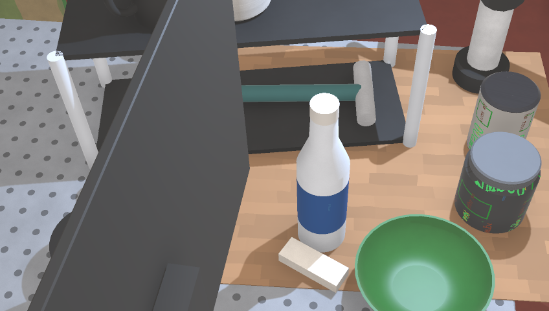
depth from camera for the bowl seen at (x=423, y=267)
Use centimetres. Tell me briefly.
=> Around 82.1cm.
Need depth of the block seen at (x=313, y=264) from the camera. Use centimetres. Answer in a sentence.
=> The camera is 81.4cm from the block seen at (x=313, y=264).
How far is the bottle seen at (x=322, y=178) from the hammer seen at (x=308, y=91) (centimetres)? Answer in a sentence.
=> My estimate is 27.6cm.
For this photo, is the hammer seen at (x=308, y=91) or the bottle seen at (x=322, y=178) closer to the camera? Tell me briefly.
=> Closer: the bottle
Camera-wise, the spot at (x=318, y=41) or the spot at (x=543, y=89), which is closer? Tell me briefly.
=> the spot at (x=318, y=41)
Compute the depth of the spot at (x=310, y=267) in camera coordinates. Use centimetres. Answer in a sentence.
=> I'd say 81.2cm.
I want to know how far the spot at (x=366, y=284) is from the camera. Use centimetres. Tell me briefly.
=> Maybe 78.8cm.
